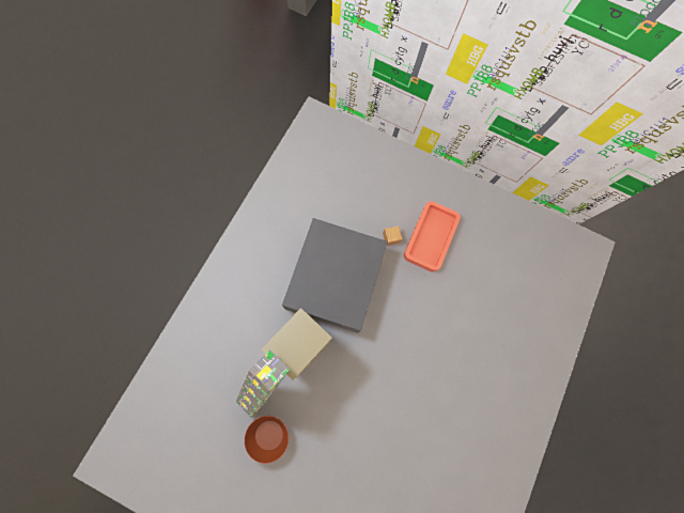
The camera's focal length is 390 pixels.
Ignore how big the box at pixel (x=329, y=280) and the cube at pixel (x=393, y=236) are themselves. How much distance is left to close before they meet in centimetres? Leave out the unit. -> 1.3
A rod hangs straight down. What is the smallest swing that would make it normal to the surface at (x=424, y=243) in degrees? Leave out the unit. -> 0
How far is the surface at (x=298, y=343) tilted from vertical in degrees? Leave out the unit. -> 90
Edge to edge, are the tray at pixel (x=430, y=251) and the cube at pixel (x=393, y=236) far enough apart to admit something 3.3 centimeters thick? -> nope
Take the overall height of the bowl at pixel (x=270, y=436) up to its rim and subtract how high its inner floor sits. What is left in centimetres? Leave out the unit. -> 3.6
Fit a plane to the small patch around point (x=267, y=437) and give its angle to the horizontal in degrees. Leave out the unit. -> 0
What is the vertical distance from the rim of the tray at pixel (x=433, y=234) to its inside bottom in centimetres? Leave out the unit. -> 1.4
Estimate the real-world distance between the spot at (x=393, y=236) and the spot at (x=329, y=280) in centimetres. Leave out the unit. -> 17.7
